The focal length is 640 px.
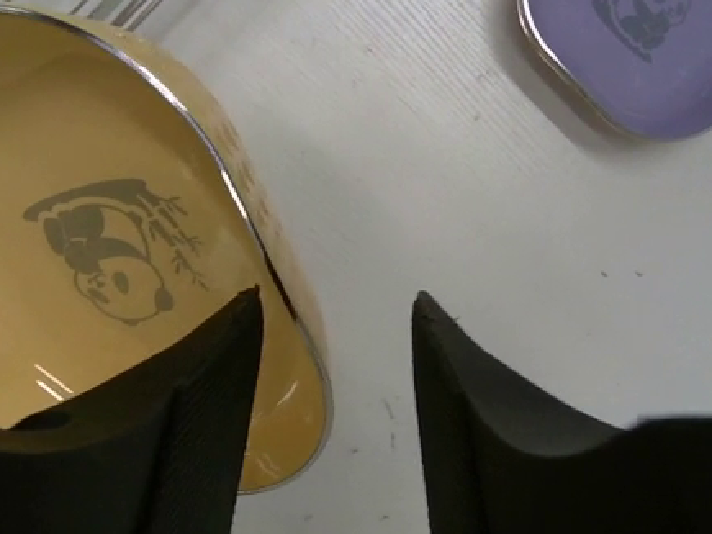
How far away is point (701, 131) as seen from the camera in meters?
0.343

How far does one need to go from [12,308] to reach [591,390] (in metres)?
0.344

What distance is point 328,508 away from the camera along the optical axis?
0.434 m

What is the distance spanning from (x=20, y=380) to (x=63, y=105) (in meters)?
0.101

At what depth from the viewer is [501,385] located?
0.091m

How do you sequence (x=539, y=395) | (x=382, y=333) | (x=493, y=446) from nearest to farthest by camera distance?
(x=493, y=446) → (x=539, y=395) → (x=382, y=333)

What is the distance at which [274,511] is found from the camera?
434 mm

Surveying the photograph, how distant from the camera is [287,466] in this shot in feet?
0.597

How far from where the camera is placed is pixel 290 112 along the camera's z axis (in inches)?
15.16

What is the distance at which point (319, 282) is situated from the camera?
0.405m

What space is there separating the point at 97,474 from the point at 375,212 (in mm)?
345

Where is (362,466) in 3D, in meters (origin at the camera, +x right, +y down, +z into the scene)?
(0.004, 0.130, 0.429)

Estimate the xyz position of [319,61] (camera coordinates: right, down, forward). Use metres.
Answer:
(-0.022, -0.123, 0.379)

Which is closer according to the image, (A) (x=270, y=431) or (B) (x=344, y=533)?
(A) (x=270, y=431)

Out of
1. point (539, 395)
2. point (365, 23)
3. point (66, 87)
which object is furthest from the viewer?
point (365, 23)

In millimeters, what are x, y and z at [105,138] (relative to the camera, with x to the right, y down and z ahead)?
(-69, -35, 174)

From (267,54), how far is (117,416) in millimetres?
335

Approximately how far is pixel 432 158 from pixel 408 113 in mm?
31

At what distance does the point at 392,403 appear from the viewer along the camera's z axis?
0.420 metres

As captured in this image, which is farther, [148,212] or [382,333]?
[382,333]

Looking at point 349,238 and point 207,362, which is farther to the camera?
point 349,238

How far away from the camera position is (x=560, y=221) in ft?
1.306

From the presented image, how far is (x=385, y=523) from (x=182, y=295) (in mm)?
295
